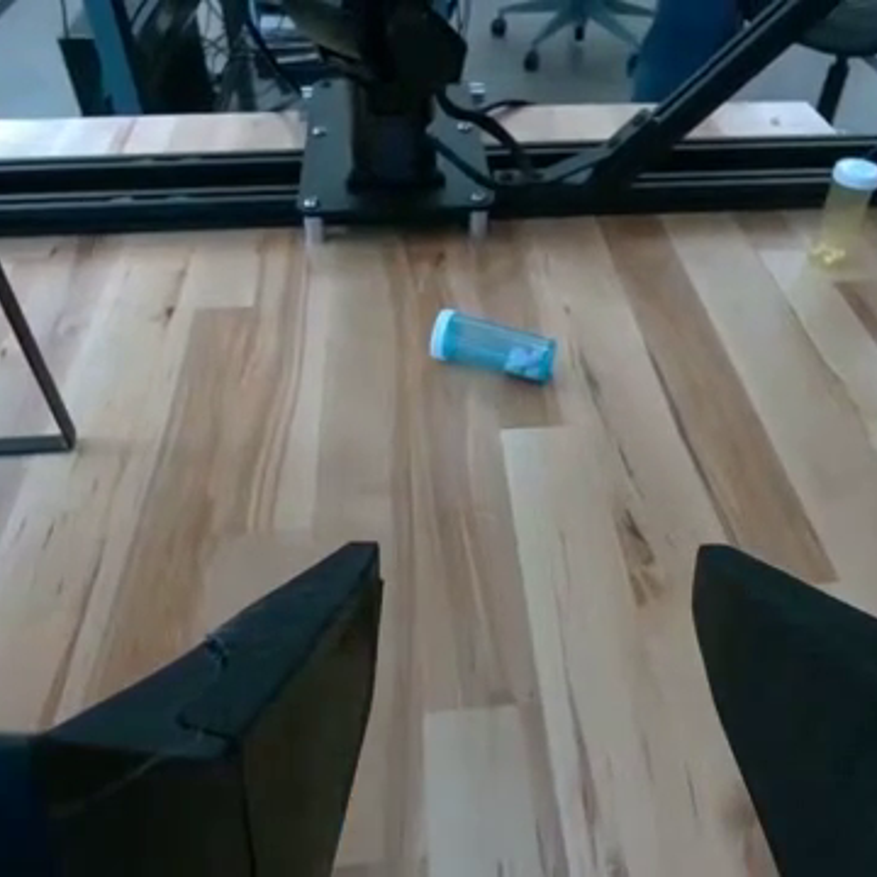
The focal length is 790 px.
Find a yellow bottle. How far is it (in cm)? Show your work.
Location: (848, 208)
Edge pixels: (833, 266), (861, 160)
Span in pixels = √((861 − 833)² + (266 − 160)²) = 110 px
Physical span ≈ 6.6 cm
Distance = focal length × physical span / span in pixels = 790 × 6.6 / 110 = 47.4 cm
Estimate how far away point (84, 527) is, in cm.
34.2
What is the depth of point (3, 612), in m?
0.312
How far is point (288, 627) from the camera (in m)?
0.077
